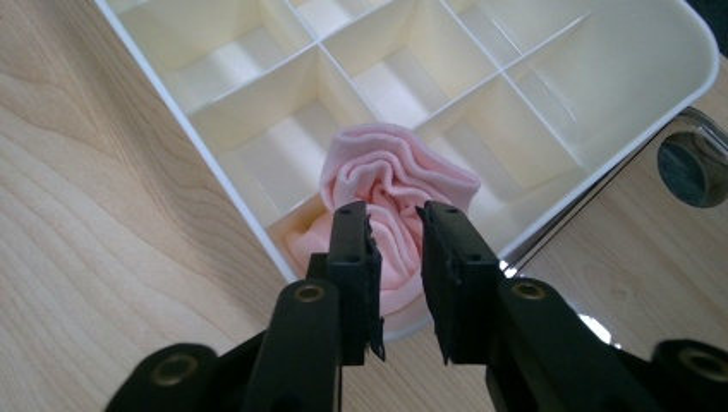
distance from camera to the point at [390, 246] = 5.3 in
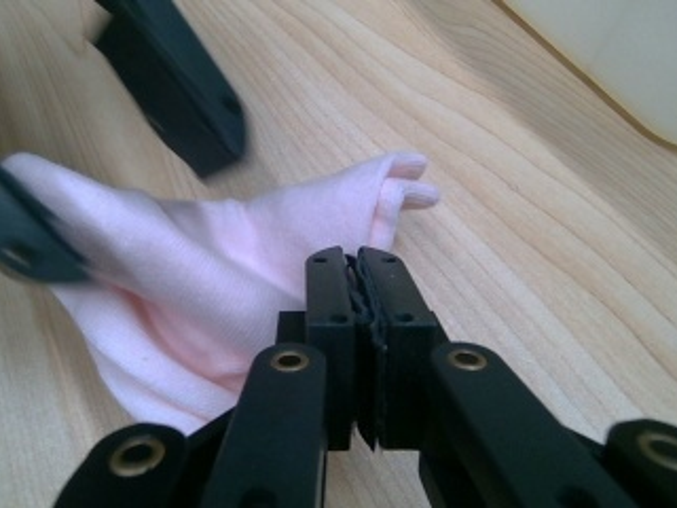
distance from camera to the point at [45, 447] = 4.1 in
